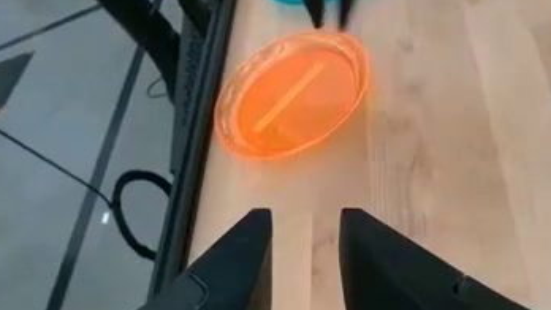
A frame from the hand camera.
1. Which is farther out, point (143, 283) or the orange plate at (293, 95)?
My answer is point (143, 283).
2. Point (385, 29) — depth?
That's 49.8cm.
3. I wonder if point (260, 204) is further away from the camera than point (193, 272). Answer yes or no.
Yes
